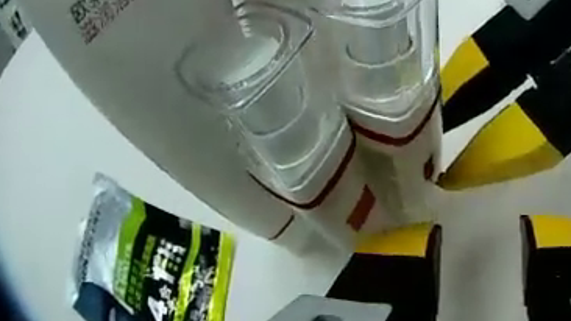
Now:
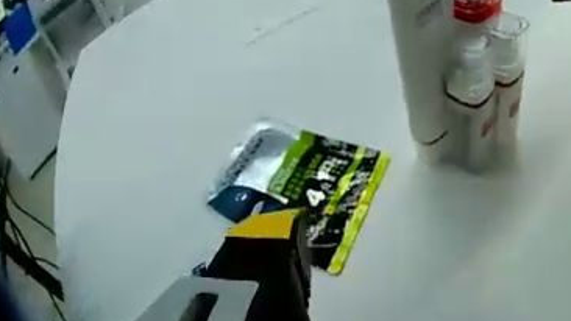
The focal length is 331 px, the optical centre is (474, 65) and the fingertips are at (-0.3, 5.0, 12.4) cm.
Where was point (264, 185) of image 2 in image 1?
[109, 284]
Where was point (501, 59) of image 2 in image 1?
[371, 82]
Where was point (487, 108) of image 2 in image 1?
[346, 189]
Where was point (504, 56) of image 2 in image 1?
[379, 73]
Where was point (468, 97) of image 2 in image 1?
[283, 189]
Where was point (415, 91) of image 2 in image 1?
[192, 168]
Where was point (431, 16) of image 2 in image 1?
[116, 0]
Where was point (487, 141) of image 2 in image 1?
[371, 229]
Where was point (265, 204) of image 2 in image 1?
[117, 314]
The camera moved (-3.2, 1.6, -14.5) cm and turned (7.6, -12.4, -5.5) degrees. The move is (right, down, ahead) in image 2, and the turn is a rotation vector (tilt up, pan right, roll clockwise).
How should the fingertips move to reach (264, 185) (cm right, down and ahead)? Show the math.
Match in image 1: (109, 284)
Lens distortion: too large to triangulate
Estimated depth ≈ 23.6 cm
Right of the camera ≈ -18.7 cm
Down from the camera ≈ 10.7 cm
From the fingertips = (right, down, depth) − fingertips = (-18.7, 10.7, 23.6) − (-0.3, 5.0, 12.4) = (-18.4, 5.7, 11.2) cm
Between the fingers? no
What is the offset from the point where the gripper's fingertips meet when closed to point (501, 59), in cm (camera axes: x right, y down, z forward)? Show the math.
Match in image 1: (371, 82)
Lens distortion: small
With the camera's turn undone = (371, 82) rotated by (-7.6, 12.4, 5.5) degrees = (442, 119)
Shift in y = 119 − 59 = 60 px
Pixels from centre = 119 − 65 = 54 px
Depth = (focal length × move down − pixels from centre × move ahead) ÷ shift = (331 × 1.6 − 54 × (-14.5)) ÷ 60 = (529.6 − (-783)) ÷ 60 = 1312.6 ÷ 60 = 21.9 cm
Right of the camera = (x − centre x) × depth ÷ focal length = (501 − 474) × 21.9 ÷ 331 = 1.8 cm
Down from the camera = (y − centre y) × depth ÷ focal length = (59 − 65) × 21.9 ÷ 331 = -0.4 cm
From the fingertips = (right, down, depth) − fingertips = (1.8, -0.4, 21.9) − (-0.3, 5.0, 12.4) = (2.1, -5.4, 9.5) cm
Between the fingers? no
